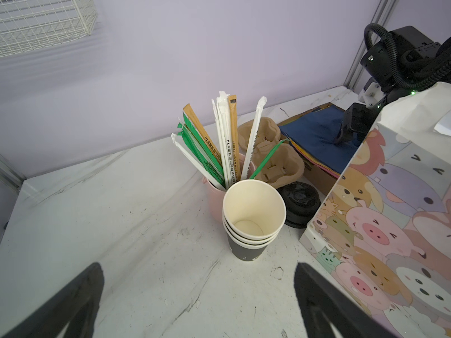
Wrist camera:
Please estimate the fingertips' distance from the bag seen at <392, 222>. 8.9 inches
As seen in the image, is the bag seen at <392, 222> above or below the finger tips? above
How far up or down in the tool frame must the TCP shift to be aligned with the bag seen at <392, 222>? down: 2.0 inches
